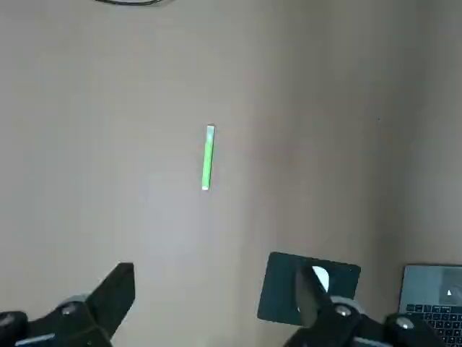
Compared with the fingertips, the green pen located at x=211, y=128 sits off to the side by 4.3 cm left.
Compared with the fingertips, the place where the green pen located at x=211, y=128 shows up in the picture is higher.
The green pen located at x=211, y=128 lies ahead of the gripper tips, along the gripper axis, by 43.7 cm.
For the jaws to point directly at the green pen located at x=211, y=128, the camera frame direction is up.
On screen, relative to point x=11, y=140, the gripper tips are lower.
